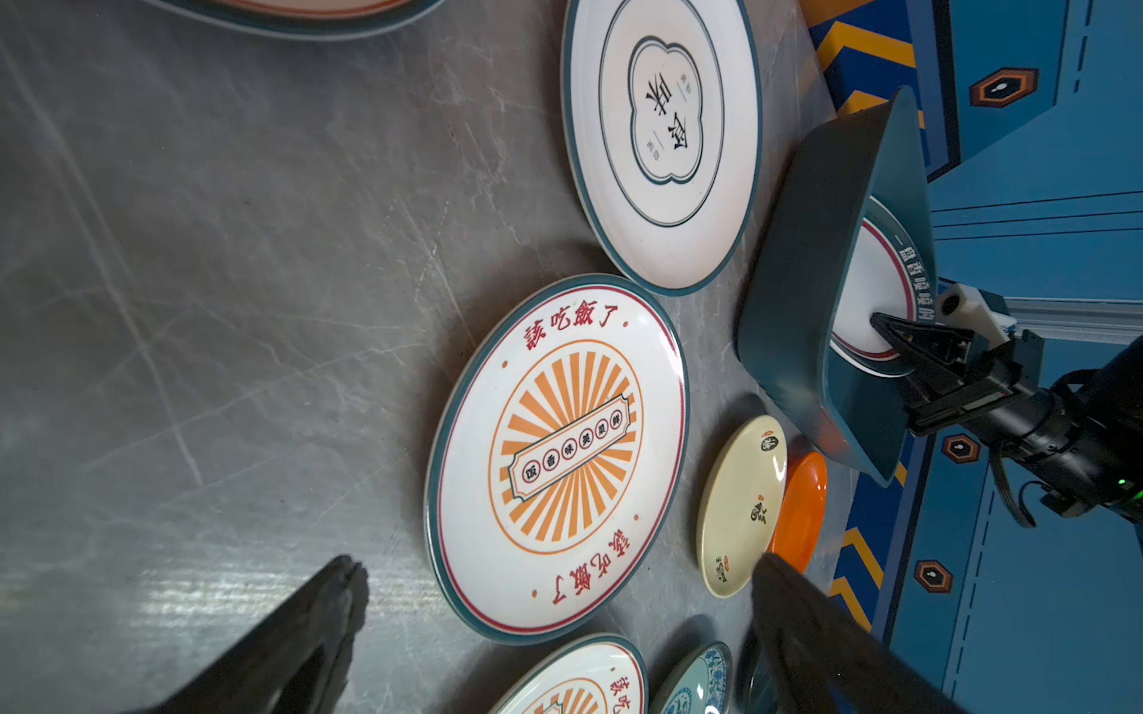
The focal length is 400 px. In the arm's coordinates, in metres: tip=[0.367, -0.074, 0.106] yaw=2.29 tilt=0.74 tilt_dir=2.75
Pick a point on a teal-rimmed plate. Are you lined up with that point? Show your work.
Teal-rimmed plate: pixel (661, 93)
Spot straight below the gripper: (405, 450)
Error right in the image ≈ 0.153 m
Error up in the image ≈ 0.165 m
Image right, in the arm's axes = (cos(yaw), sin(yaw)) = (cos(2.29), sin(2.29)) = (-0.659, 0.752)
Image up, in the arm's axes = (-sin(yaw), cos(yaw)) = (-0.752, -0.659)
Move = error right * image right + error up * image up = 0.153 * (-0.659, 0.752) + 0.165 * (-0.752, -0.659) = (-0.225, 0.006) m
Target = tip + move = (0.367, -0.074) + (-0.225, 0.006) = (0.142, -0.068) m
Length of the move = sqrt((-0.225)^2 + 0.006^2) = 0.225 m
Lined up (within 0.02 m)? 0.225 >= 0.02, so no
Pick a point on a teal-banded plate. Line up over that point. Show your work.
Teal-banded plate: pixel (700, 690)
Spot straight below the gripper: (405, 450)
Error right in the image ≈ 0.254 m
Error up in the image ≈ -0.289 m
Image right, in the arm's axes = (cos(yaw), sin(yaw)) = (cos(2.29), sin(2.29)) = (-0.659, 0.752)
Image up, in the arm's axes = (-sin(yaw), cos(yaw)) = (-0.752, -0.659)
Move = error right * image right + error up * image up = 0.254 * (-0.659, 0.752) + (-0.289) * (-0.752, -0.659) = (0.050, 0.381) m
Target = tip + move = (0.367, -0.074) + (0.050, 0.381) = (0.417, 0.307) m
Length of the move = sqrt(0.050^2 + 0.381^2) = 0.384 m
Lined up to begin with (within 0.02 m)? 0.384 >= 0.02, so no
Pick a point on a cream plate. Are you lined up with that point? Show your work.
Cream plate: pixel (740, 507)
Spot straight below the gripper: (405, 450)
Error right in the image ≈ 0.307 m
Error up in the image ≈ -0.134 m
Image right, in the arm's axes = (cos(yaw), sin(yaw)) = (cos(2.29), sin(2.29)) = (-0.659, 0.752)
Image up, in the arm's axes = (-sin(yaw), cos(yaw)) = (-0.752, -0.659)
Move = error right * image right + error up * image up = 0.307 * (-0.659, 0.752) + (-0.134) * (-0.752, -0.659) = (-0.102, 0.319) m
Target = tip + move = (0.367, -0.074) + (-0.102, 0.319) = (0.265, 0.245) m
Length of the move = sqrt((-0.102)^2 + 0.319^2) = 0.335 m
Lined up (within 0.02 m)? 0.335 >= 0.02, so no
